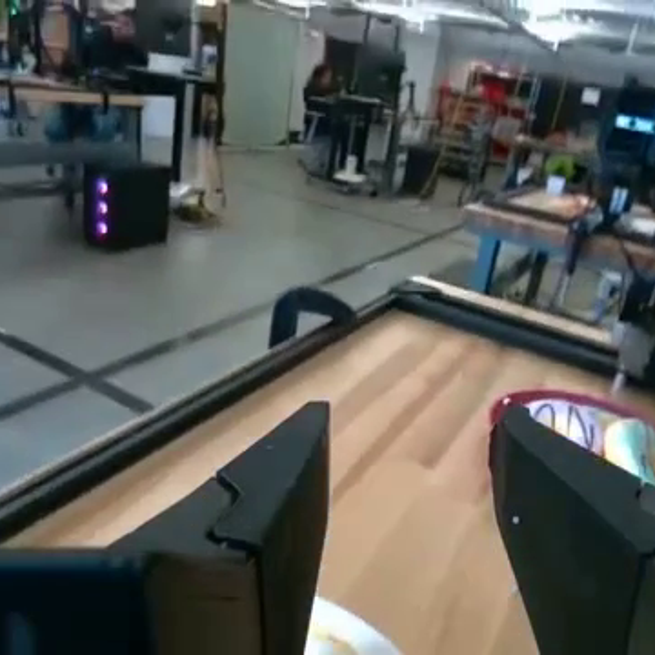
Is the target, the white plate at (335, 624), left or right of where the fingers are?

left

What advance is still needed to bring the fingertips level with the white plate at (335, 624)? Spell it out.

six inches

